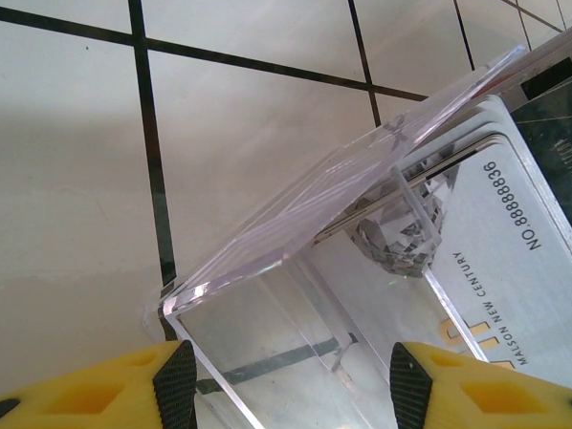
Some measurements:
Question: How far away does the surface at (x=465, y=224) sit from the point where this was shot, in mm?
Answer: 88

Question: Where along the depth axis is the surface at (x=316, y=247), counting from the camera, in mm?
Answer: 104

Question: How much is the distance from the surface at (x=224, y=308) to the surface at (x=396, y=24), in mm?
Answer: 170

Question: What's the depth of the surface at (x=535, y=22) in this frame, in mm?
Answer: 314

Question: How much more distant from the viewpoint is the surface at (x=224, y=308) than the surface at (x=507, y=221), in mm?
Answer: 24

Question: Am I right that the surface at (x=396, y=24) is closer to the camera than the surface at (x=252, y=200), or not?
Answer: No

